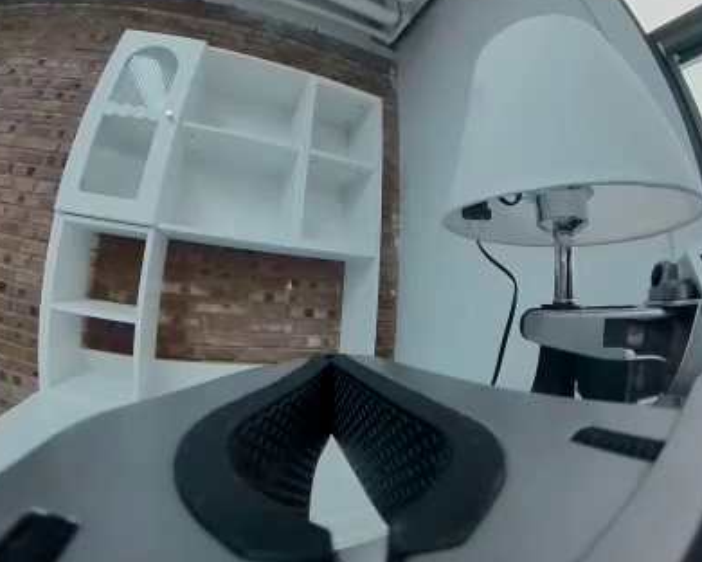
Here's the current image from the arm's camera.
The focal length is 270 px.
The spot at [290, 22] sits 103.9 centimeters from the camera.
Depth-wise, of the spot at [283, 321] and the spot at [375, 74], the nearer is the spot at [283, 321].
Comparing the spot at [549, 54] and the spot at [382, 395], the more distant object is the spot at [549, 54].
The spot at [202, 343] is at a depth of 92.9 centimeters.
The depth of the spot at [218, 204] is 88.3 centimeters.
